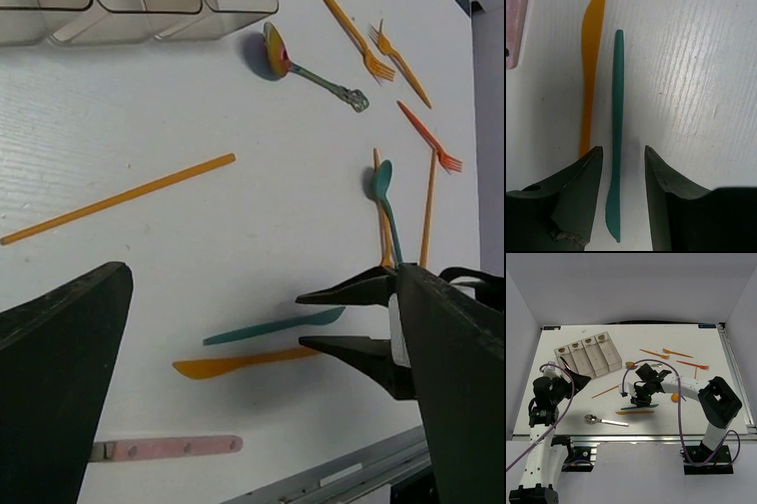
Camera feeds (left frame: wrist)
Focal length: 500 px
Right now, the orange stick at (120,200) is 21 centimetres from the gripper tips.
